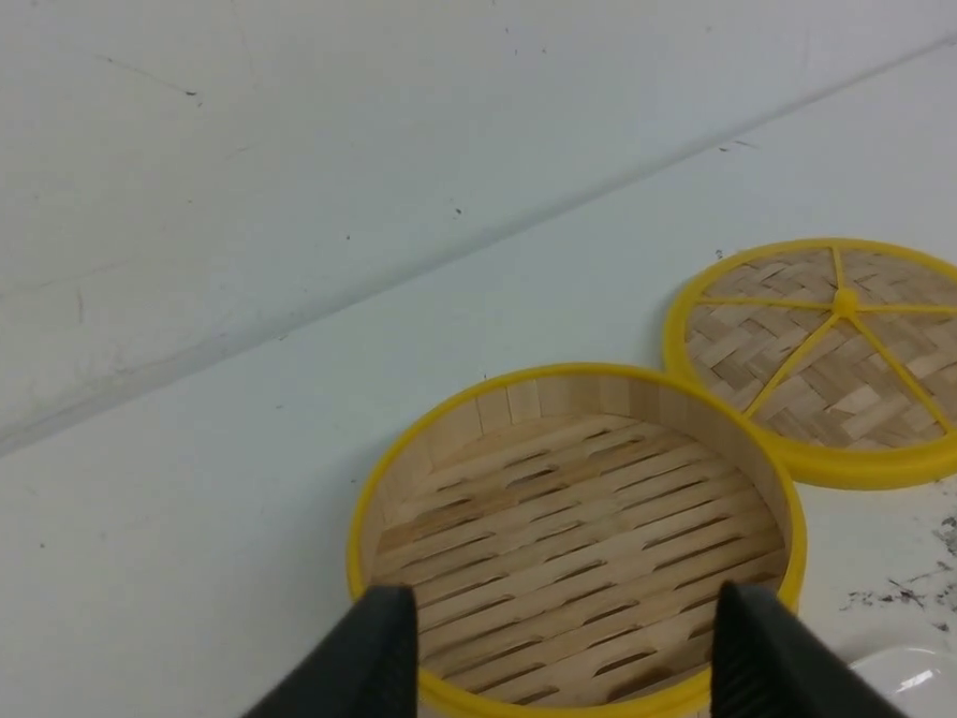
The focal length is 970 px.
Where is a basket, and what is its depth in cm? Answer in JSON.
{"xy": [579, 495], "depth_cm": 53.7}
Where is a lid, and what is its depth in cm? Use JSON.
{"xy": [851, 341], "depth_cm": 59.1}
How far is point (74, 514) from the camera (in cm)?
59.8
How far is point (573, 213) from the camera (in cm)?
77.8
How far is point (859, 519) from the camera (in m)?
0.540
